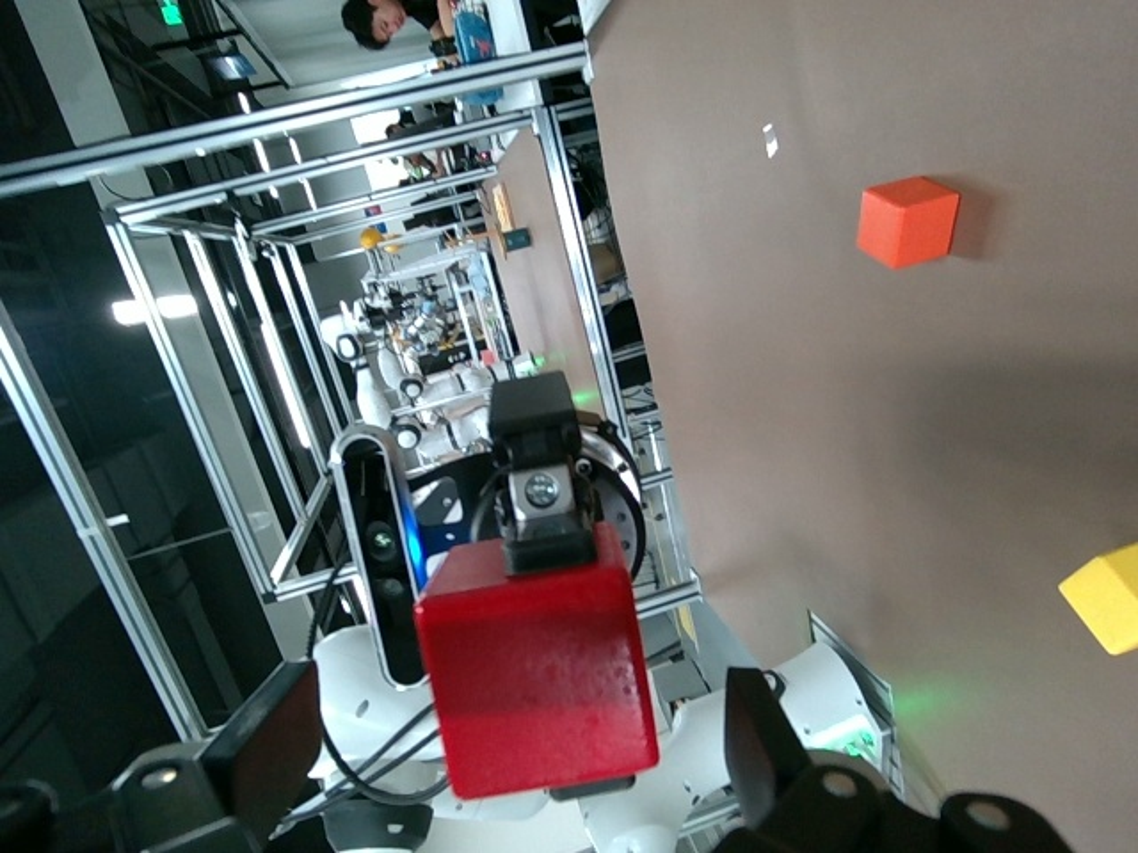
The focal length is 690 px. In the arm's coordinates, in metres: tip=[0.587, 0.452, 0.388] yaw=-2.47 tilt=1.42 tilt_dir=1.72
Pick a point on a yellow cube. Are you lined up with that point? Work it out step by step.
Yellow cube: at (1106, 597)
Going straight down, the gripper lands: right of the picture
Error right in the picture ≈ 0.042 m (as if seen from straight overhead; perspective puts the point's pixel left of the landing spot)
Error up in the picture ≈ -0.248 m
Picture right, in the arm's axes = (cos(yaw), sin(yaw)) = (cos(-2.47), sin(-2.47)) = (-0.783, -0.622)
Picture up, in the arm's axes = (-sin(yaw), cos(yaw)) = (0.622, -0.783)
Move = error right × picture right + error up × picture up = 0.042 × (-0.783, -0.622) + (-0.248) × (0.622, -0.783) = (-0.187, 0.168) m
New position = tip + move = (0.587, 0.452) + (-0.187, 0.168) = (0.400, 0.620) m
Distance to move = √((-0.187)² + 0.168²) = 0.251 m
Lined up (within 0.02 m)? 0.251 ≥ 0.02, so no
